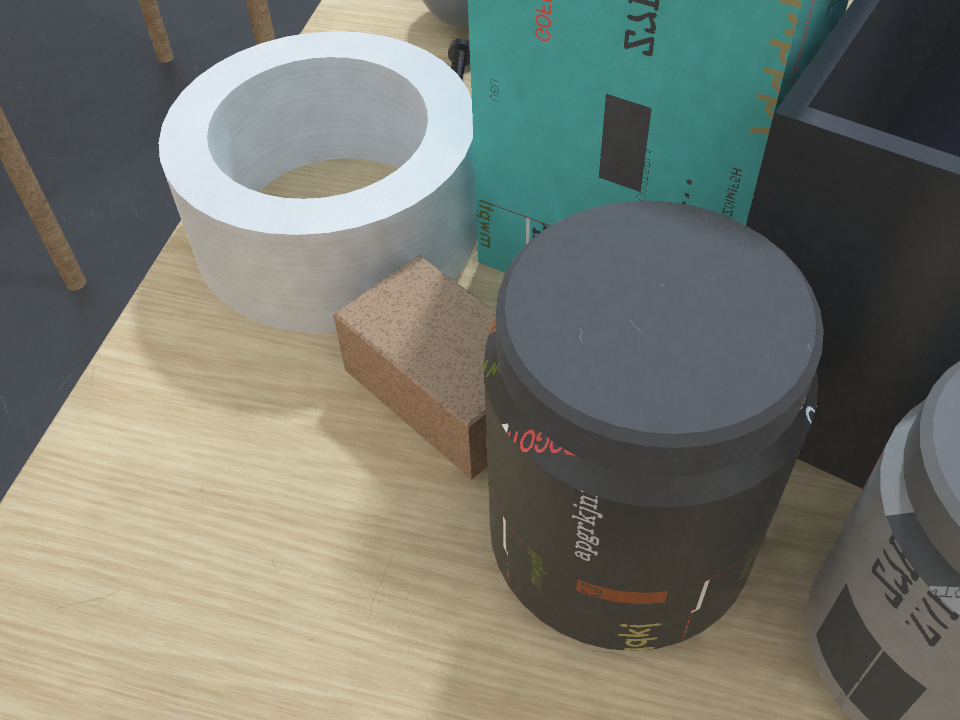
How much larger is the depth of the box located at (423, 357) than that of the jar located at (643, 417)?
a. 39.6 cm b. 10.4 cm c. 20.3 cm
=> b
So how far away from us is point (550, 75) in this picture?
a. 50.1 cm b. 28.7 cm c. 16.5 cm
=> b
how much farther is point (578, 76) compared to point (626, 286)
a. 6.2 cm b. 3.7 cm c. 10.4 cm
=> a
Distance from camera: which is greater, point (207, 116) or point (248, 597)?
a. point (207, 116) b. point (248, 597)
=> a
How far off is point (516, 117) from whoever took this picture?
a. 16.3 cm b. 30.6 cm
=> b
the depth at point (218, 227)?
a. 8.9 cm b. 32.0 cm c. 20.8 cm d. 13.6 cm
=> b
Find the real distance, not the image one, between the jar located at (643, 417) and the box located at (423, 357).
a. 16.8 cm b. 11.6 cm c. 5.5 cm d. 7.9 cm
=> b
